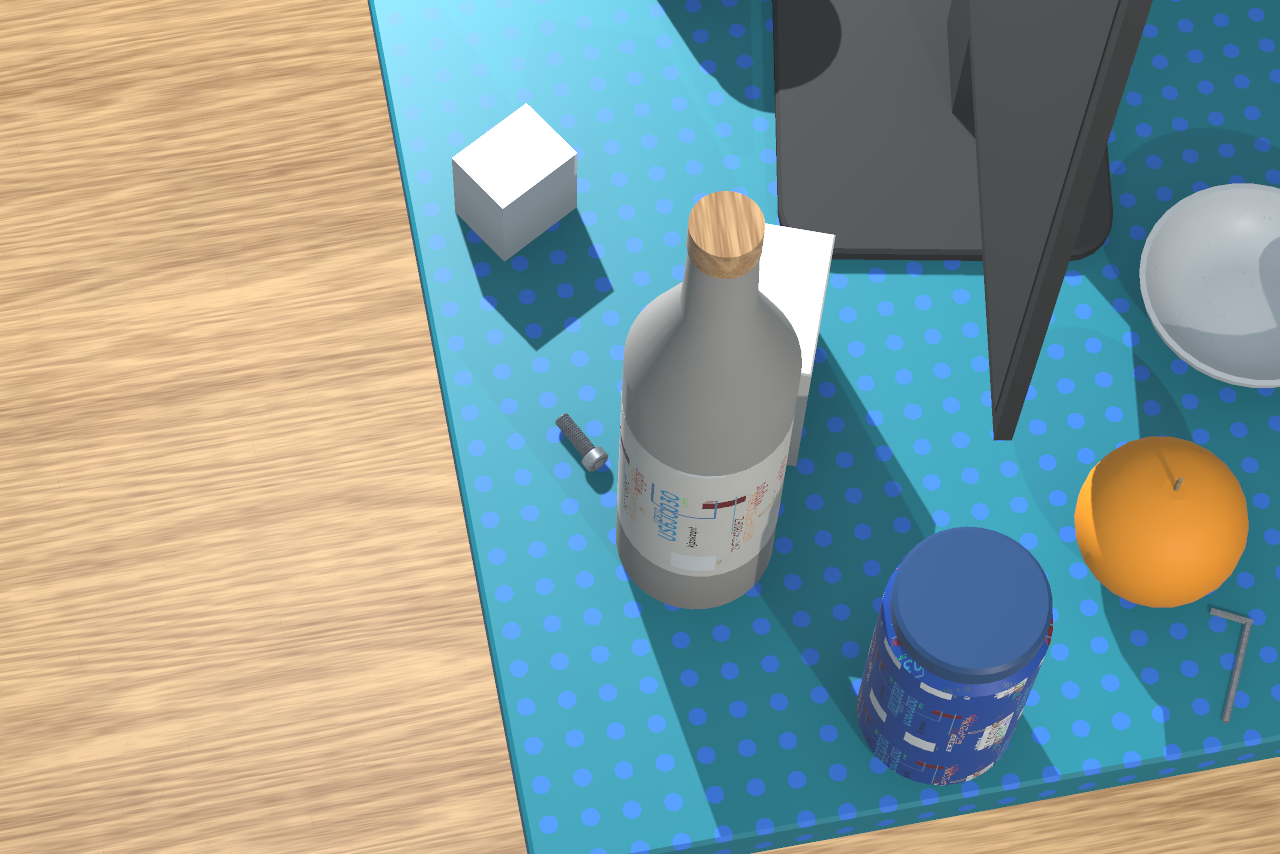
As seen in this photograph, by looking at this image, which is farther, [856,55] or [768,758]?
[856,55]

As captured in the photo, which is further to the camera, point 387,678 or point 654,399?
point 387,678

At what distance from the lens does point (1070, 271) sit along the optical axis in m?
1.483

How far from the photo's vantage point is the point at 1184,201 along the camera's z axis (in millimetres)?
1466

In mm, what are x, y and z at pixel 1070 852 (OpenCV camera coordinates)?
(324, 320, 2211)

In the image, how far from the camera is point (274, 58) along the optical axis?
2502 millimetres

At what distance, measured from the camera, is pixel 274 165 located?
2456mm

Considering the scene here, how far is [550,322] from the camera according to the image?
4.798 feet

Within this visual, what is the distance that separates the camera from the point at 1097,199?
1490 mm

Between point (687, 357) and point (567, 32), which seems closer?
point (687, 357)

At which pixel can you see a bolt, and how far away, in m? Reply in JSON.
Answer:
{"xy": [582, 444], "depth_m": 1.423}

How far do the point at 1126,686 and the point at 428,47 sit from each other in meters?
0.490

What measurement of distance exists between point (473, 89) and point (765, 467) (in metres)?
0.342

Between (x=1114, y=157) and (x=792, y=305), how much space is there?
0.247 metres

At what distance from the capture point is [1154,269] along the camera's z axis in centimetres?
146.4

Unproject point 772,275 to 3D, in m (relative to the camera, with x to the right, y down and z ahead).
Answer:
(0.062, -0.070, 1.365)

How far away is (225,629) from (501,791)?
0.827ft

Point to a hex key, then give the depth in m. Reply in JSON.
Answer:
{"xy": [1238, 659], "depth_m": 1.389}

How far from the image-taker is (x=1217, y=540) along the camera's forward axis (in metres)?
1.349
